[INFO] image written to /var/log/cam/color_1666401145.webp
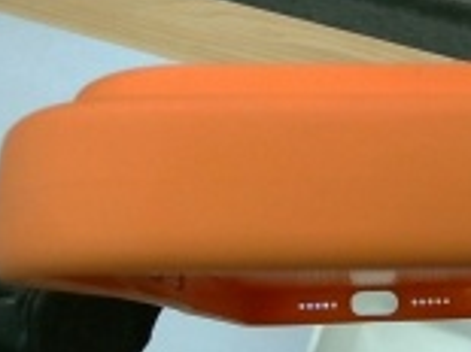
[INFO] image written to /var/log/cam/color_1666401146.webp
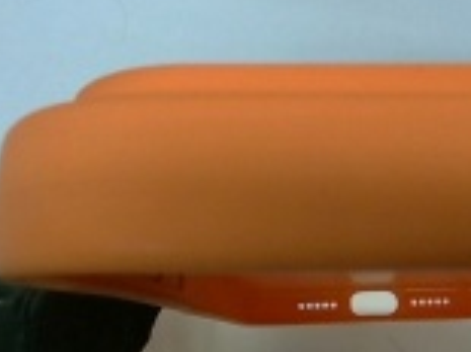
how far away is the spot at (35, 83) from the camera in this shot 26.3 cm
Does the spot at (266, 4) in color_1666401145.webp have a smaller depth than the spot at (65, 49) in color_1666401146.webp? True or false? false
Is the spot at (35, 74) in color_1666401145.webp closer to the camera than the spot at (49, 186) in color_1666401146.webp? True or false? false
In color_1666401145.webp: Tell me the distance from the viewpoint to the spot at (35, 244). 5.7 cm
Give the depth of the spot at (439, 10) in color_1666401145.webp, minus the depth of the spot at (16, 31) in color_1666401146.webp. 113.2 cm
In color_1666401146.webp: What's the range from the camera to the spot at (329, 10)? 25.9 cm
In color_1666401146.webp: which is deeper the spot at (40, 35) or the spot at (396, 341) the spot at (40, 35)
